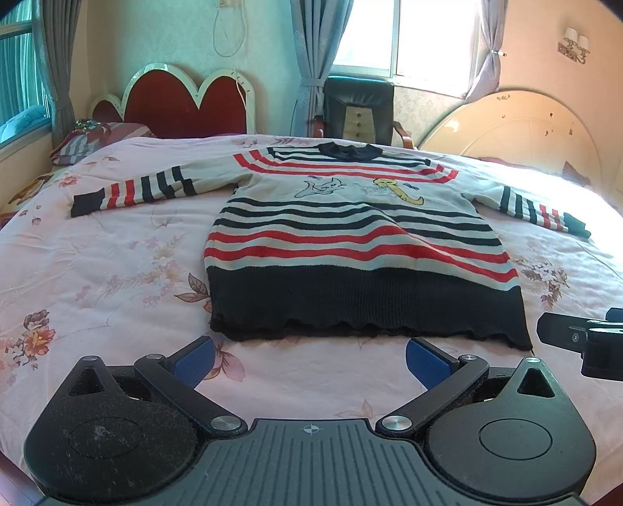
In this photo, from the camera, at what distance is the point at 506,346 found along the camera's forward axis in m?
0.245

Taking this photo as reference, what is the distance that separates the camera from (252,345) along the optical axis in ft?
0.811

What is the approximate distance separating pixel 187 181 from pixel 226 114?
1.557 metres

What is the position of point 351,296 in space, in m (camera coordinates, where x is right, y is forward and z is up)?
(0.040, 0.291, -0.027)

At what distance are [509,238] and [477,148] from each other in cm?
175.9

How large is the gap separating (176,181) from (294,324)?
0.428 metres

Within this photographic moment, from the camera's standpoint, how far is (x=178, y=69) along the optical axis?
4.892ft

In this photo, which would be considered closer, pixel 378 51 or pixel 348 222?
pixel 348 222

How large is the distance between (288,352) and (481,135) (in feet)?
6.964

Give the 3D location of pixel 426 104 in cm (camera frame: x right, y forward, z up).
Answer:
(78.4, 165.0, 113.2)

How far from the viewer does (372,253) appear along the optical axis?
1.134 ft

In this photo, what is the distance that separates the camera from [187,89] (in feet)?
5.186

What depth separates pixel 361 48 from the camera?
148.9 cm

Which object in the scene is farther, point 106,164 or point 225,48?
point 225,48

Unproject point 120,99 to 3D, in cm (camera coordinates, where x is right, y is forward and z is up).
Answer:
(-147.4, 160.0, 131.9)

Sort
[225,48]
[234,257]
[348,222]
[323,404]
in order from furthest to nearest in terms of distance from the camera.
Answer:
[225,48] > [348,222] > [234,257] > [323,404]

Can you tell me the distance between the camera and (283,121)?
180.2 centimetres

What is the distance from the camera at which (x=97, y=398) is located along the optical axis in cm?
5.9

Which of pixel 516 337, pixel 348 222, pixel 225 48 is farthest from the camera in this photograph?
pixel 225 48

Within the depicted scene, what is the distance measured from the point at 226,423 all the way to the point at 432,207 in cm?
48.3

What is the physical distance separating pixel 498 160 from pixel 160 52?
2585mm

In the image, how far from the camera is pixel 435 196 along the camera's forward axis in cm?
50.0

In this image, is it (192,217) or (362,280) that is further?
(192,217)
